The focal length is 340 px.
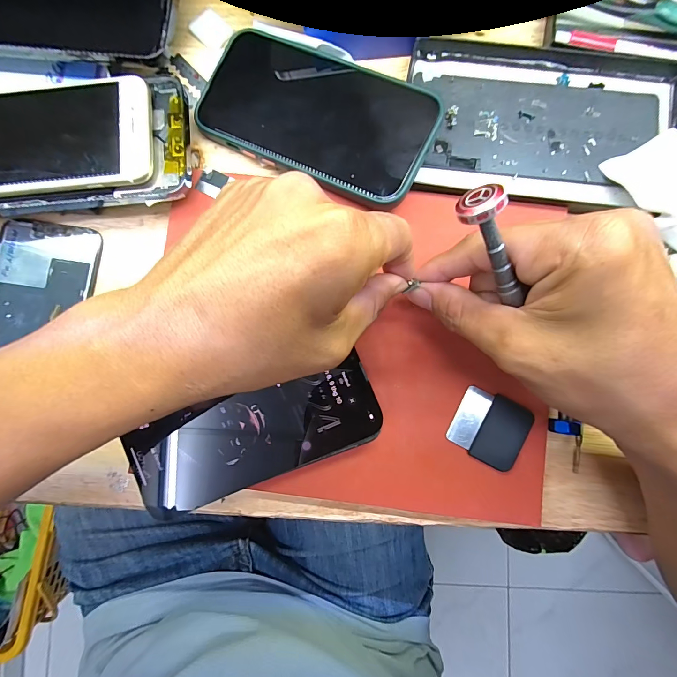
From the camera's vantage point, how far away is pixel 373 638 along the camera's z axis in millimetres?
315

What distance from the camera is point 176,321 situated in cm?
11.3

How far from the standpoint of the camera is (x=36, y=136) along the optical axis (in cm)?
19.6

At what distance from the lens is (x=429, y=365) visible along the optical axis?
0.207 metres

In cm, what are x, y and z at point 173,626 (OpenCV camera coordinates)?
(-14.6, 25.5, 29.8)

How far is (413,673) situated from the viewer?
0.320m

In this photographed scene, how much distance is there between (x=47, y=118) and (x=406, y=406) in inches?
10.70

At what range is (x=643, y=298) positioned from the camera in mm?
117

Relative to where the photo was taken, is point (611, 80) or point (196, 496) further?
point (611, 80)

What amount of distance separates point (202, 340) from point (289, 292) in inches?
1.33

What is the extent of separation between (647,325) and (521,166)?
145 mm

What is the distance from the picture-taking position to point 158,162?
7.90 inches

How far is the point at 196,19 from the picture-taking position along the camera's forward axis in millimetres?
229

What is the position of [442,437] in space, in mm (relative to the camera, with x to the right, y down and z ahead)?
(63, 60, 203)

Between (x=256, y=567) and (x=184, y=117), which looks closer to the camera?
(x=184, y=117)

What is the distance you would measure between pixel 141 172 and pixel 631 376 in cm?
25.8

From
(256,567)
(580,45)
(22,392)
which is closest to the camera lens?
(22,392)

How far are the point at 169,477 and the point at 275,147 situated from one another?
207 millimetres

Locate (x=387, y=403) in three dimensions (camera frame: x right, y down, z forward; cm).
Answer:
(3.0, 4.0, 20.6)

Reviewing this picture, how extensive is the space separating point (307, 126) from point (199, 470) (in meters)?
0.216

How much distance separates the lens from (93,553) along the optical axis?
0.366 metres

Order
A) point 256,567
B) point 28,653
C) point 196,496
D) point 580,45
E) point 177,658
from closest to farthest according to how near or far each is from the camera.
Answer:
point 196,496
point 580,45
point 177,658
point 256,567
point 28,653

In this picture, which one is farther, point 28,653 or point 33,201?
point 28,653
